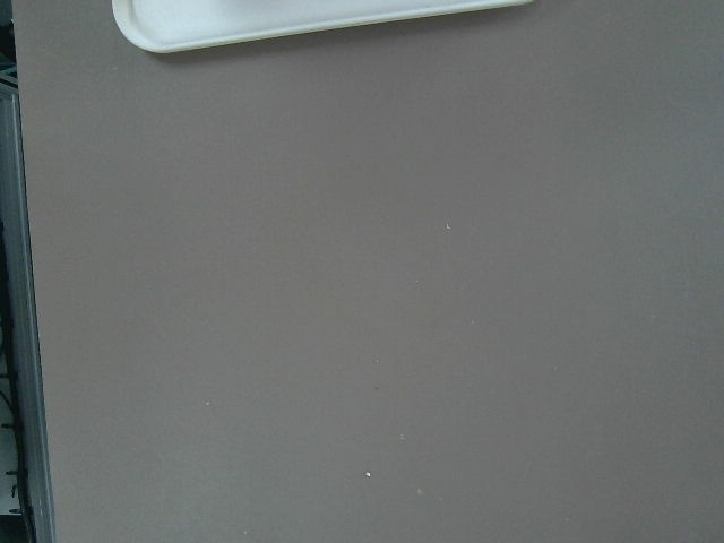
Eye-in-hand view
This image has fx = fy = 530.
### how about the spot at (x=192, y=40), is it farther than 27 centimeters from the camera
Yep

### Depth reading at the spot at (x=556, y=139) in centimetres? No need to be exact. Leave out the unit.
35

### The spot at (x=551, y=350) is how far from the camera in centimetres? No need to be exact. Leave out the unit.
35

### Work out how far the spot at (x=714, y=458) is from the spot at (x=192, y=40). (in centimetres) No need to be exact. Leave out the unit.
45

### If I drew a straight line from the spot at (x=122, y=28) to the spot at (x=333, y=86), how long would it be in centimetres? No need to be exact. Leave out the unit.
15

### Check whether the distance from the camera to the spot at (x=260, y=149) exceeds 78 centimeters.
Nope

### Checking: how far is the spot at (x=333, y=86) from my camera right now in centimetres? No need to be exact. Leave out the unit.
36

